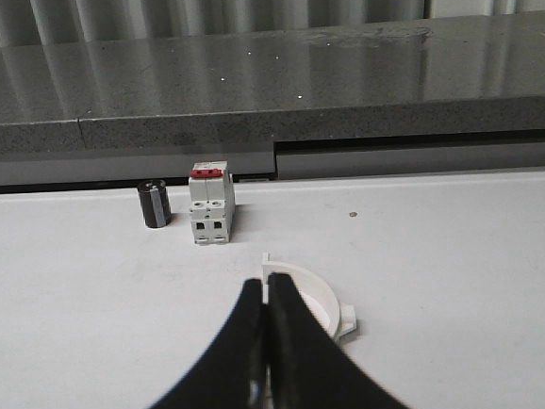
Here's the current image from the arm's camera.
Query: Checking: how far is pixel (497, 139) from my camera right now, in cm?
Result: 55.4 cm
Query: Camera distance of pixel (437, 150), in cm?
Result: 56.0 cm
Query: Is the camera closer to pixel (129, 249) than to pixel (33, 406)? Return a boolean.
Result: False
Query: Which is nearer to us in this shot, pixel (380, 161) or pixel (199, 320)?
Result: Pixel (199, 320)
Query: Would pixel (191, 96) be more than 100 cm from the camera in this shot? Return a boolean.
Result: False
Query: What is the distance between pixel (33, 406) and pixel (129, 249), measured point to point, in cm?
Result: 18.1 cm
